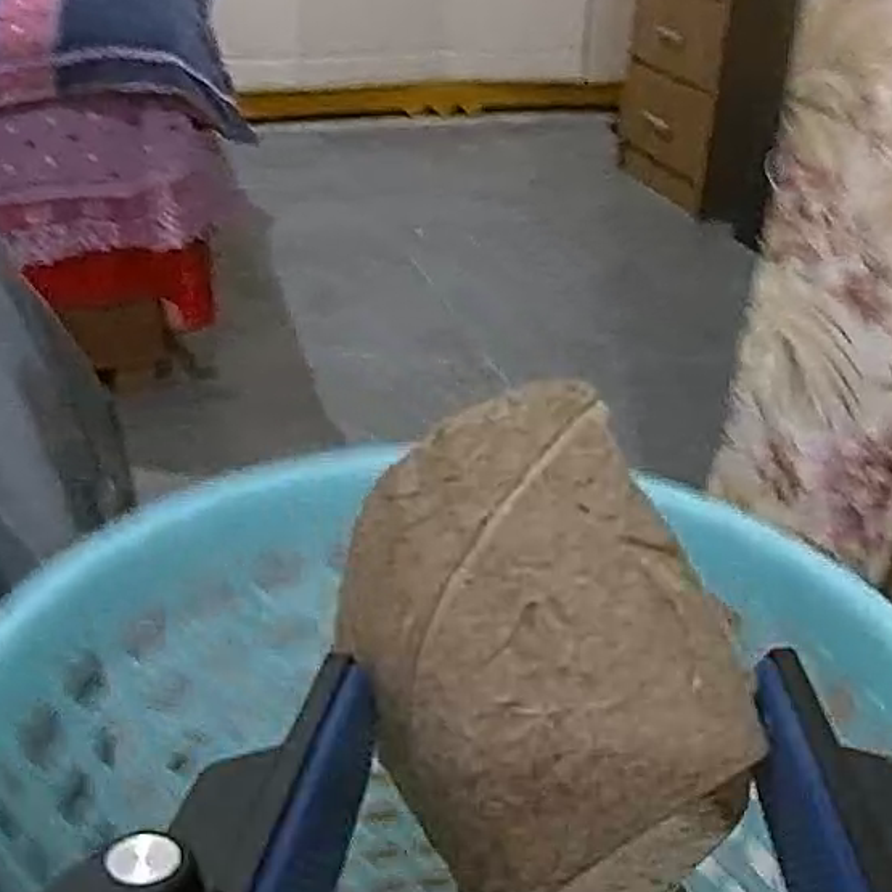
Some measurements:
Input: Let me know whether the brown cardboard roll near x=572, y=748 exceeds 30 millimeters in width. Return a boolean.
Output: true
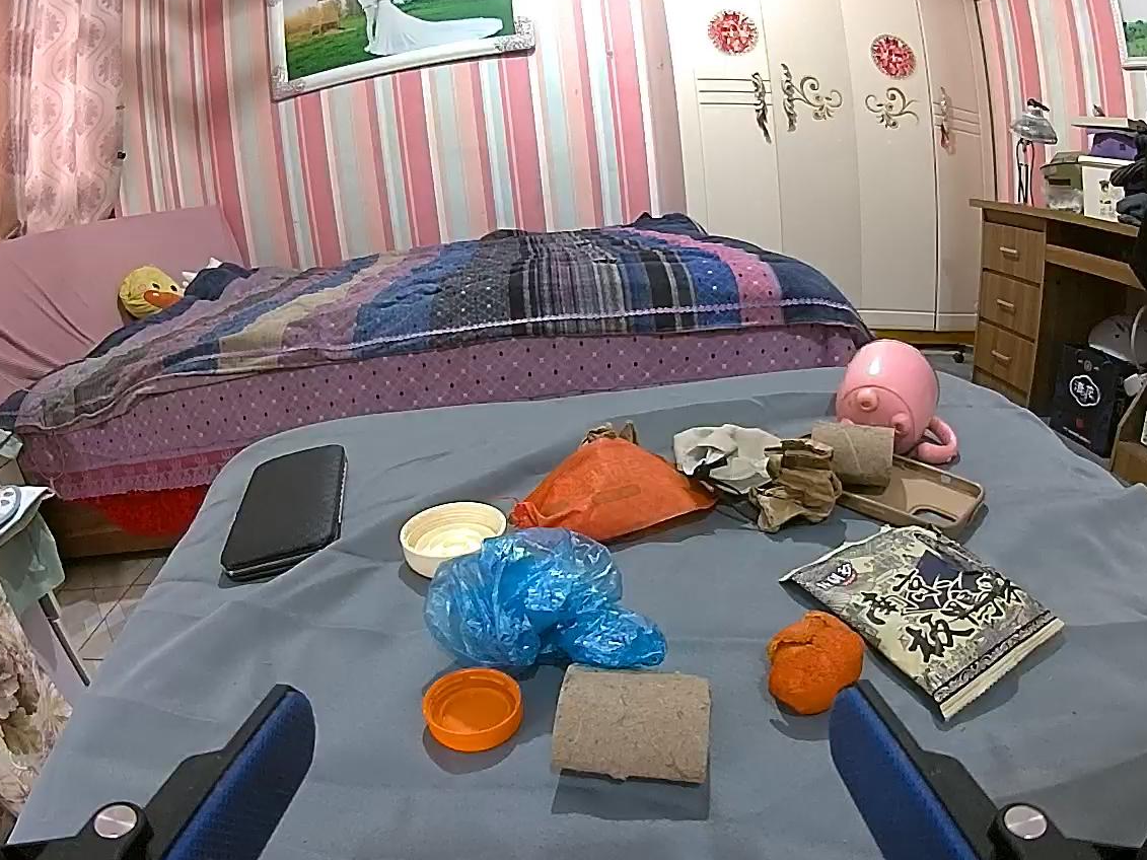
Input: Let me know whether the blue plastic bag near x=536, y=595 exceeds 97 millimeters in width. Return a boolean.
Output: false
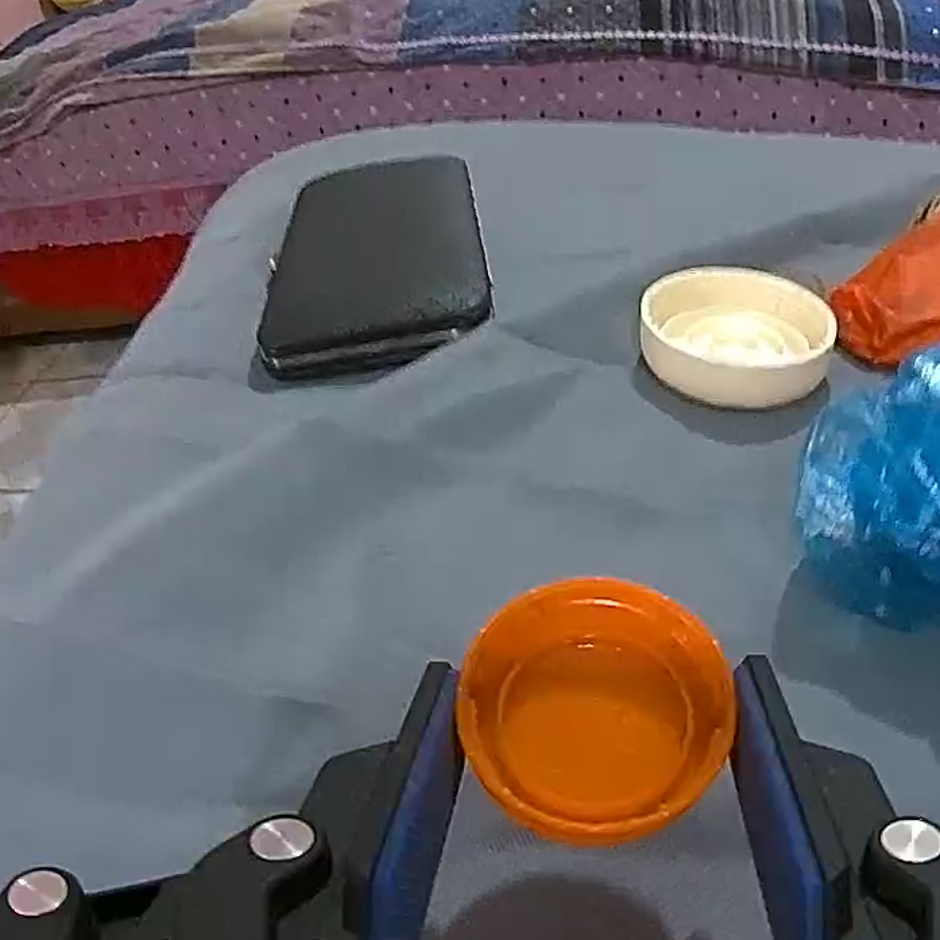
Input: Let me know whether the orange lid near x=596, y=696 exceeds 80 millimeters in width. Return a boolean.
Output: false
